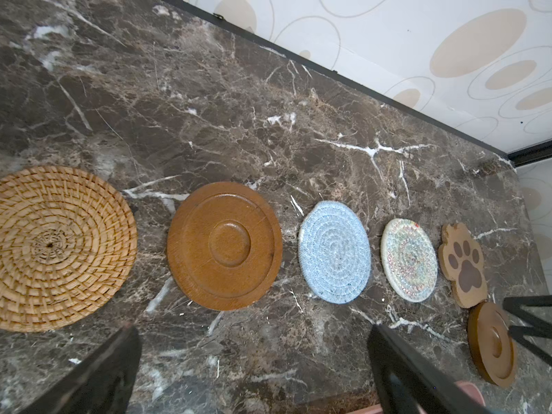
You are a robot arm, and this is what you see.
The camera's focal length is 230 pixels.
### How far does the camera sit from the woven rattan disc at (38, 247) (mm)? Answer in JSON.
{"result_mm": 161}

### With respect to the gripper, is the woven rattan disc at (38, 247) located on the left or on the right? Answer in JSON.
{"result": "left"}

